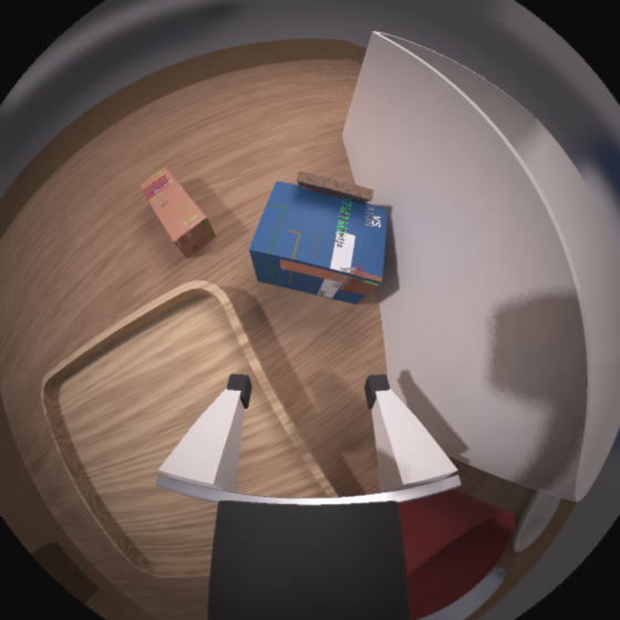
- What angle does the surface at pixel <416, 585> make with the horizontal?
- 86°
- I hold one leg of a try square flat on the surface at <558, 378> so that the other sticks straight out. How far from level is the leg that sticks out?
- 0°
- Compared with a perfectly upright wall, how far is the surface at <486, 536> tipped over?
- 4°
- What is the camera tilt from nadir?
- 15°
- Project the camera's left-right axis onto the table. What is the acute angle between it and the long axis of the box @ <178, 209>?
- 48°
